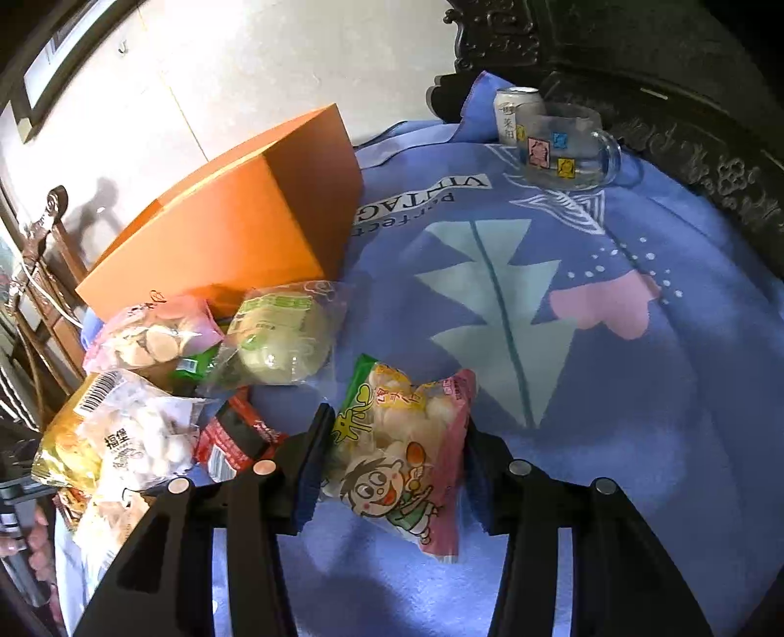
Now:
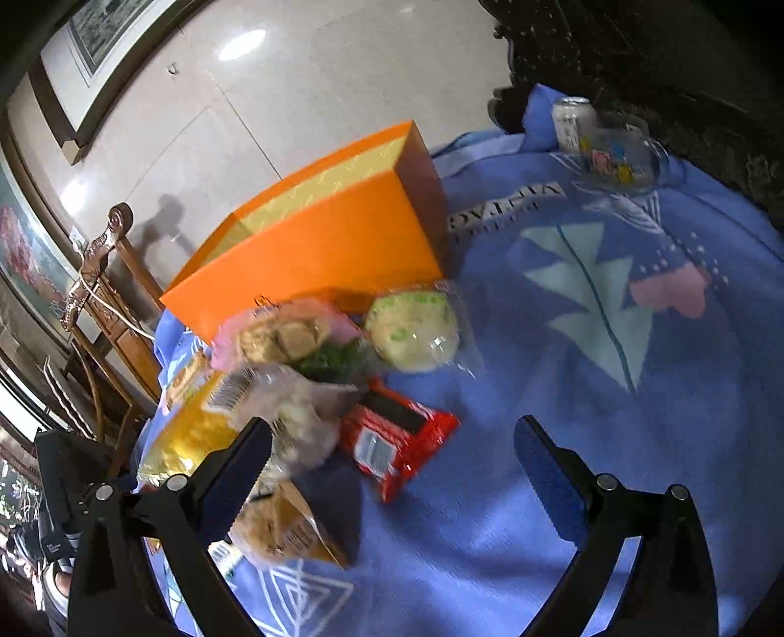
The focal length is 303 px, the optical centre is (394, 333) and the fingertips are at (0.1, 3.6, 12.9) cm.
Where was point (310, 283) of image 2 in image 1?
[198, 279]
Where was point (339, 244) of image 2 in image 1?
[220, 238]
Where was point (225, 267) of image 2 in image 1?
[122, 259]
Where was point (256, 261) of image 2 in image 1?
[148, 254]
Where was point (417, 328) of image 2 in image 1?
[269, 336]
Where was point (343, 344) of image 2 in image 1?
[203, 351]
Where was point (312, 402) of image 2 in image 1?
[159, 413]
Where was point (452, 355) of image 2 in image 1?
[316, 368]
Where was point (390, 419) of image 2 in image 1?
[233, 437]
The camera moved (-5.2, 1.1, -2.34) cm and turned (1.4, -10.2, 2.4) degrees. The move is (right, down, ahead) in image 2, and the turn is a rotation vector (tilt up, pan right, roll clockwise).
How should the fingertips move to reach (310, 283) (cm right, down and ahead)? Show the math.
Same point in image 1: (198, 279)
Lens distortion: too large to triangulate
Estimated depth ≈ 25.3 cm
Right of the camera ≈ -7.2 cm
Down from the camera ≈ -4.4 cm
From the fingertips = (right, down, depth) − fingertips = (-7.2, -4.4, 25.3) − (0.1, 3.6, 12.9) = (-7.3, -8.0, 12.4) cm
If I closed now, would that point be between the fingertips? no
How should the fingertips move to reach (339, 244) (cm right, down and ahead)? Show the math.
Same point in image 1: (220, 238)
Lens distortion: too large to triangulate
Estimated depth ≈ 21.8 cm
Right of the camera ≈ -4.1 cm
Down from the camera ≈ -6.7 cm
From the fingertips = (right, down, depth) − fingertips = (-4.1, -6.7, 21.8) − (0.1, 3.6, 12.9) = (-4.2, -10.3, 8.9) cm
If I closed now, would that point be between the fingertips? no
